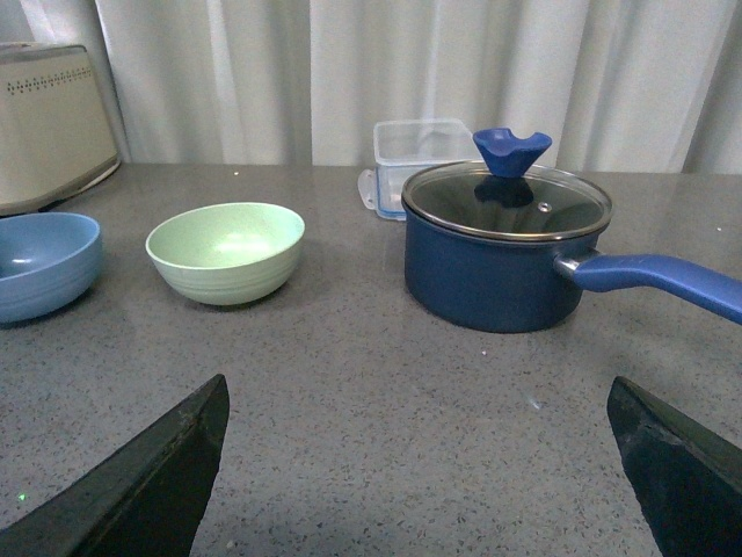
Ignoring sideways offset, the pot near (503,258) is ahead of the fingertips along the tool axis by 8.6 in.
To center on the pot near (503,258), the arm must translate right.
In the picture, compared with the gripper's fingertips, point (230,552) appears lower.
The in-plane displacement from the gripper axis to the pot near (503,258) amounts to 3.4 in right and 3.1 in down.
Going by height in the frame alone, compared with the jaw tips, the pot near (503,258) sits higher.
